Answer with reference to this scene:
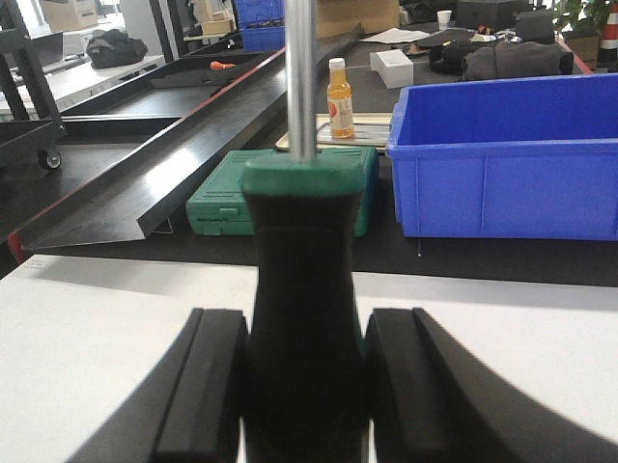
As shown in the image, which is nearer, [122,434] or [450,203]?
[122,434]

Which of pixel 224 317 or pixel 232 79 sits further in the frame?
pixel 232 79

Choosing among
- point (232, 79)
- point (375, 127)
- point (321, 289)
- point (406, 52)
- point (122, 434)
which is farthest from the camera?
point (232, 79)

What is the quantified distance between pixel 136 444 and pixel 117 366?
0.703 m

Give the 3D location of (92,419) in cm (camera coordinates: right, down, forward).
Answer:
(-27.9, 26.3, 62.2)

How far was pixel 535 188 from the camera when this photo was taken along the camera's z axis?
0.716 meters

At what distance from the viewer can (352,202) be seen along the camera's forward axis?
3.63 inches

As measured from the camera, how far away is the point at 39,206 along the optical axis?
1.396 meters

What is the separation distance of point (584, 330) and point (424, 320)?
648 millimetres

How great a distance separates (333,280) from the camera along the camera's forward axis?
9.6 centimetres

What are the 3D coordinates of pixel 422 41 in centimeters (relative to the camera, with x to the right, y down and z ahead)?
(51.6, -79.2, 217.6)

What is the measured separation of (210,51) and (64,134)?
187.8 centimetres

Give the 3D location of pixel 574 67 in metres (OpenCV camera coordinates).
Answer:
(0.787, -0.443, 1.426)

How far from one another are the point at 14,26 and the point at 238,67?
3.712 feet

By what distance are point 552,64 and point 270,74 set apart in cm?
109.2

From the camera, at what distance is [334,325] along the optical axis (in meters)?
0.099

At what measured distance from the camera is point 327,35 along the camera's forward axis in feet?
8.533

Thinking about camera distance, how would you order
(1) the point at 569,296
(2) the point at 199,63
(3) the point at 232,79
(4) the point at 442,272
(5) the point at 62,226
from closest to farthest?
(1) the point at 569,296 → (4) the point at 442,272 → (5) the point at 62,226 → (3) the point at 232,79 → (2) the point at 199,63

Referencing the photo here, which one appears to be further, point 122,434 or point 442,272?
point 442,272

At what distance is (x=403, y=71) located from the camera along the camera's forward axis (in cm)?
159.4

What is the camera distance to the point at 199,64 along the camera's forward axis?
2.928m

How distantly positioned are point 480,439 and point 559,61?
1.446 metres

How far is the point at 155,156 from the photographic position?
1299mm
